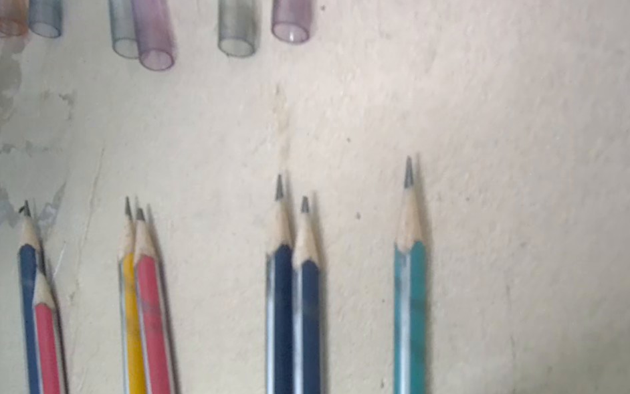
Question: Please determine how far apart pixel (23,203) and pixel (226,291) are. (in cm) Just the number.
Answer: 12.0

Question: please estimate depth for pixel (384,380)
(in cm) Just the number.
Answer: 10.4

Question: From where this photo was taken, how far away is pixel (226,291)? (in cm) Just the number.
Answer: 14.1

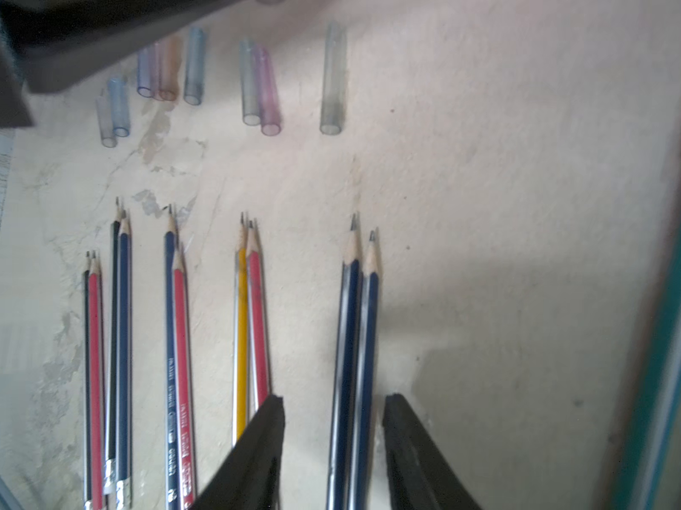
Question: Please determine how far apart pixel (206,337) and pixel (64,131) are. (in cm) Just the number.
Answer: 28.3

Question: please estimate depth for pixel (64,131)
(in cm) Just the number.
Answer: 28.0

Question: From where this photo was taken, how far away is pixel (392,293)? (in cm) Just the number.
Answer: 11.6

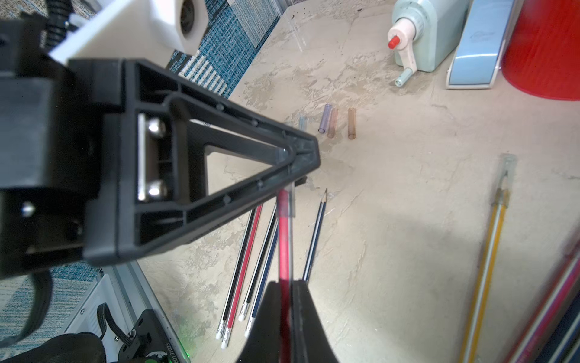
Question: Please determine how far apart pixel (233,273) and pixel (223,244) are. (in cm) Just the number.
Answer: 5.4

Question: please estimate depth for pixel (233,273)
(in cm) Just the number.
Answer: 26.6

Question: From where this photo was taken, how far away is pixel (512,290)? (in cm) Just the number.
Answer: 14.9

